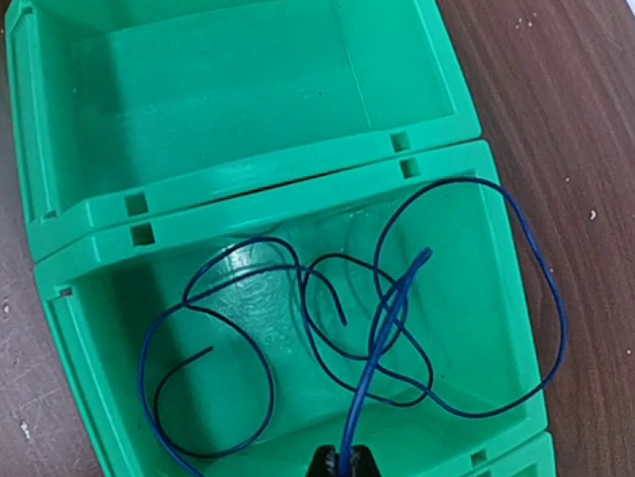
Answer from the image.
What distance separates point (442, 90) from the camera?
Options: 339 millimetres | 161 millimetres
161 millimetres
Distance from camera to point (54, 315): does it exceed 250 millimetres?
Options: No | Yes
No
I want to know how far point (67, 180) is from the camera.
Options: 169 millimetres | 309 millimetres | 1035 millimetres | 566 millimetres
169 millimetres
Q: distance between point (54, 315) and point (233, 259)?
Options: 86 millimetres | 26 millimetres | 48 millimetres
86 millimetres
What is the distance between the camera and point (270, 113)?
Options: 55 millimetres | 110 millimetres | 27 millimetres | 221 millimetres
221 millimetres
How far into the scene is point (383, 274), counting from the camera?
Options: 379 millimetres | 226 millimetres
226 millimetres
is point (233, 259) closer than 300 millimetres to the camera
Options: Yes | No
Yes
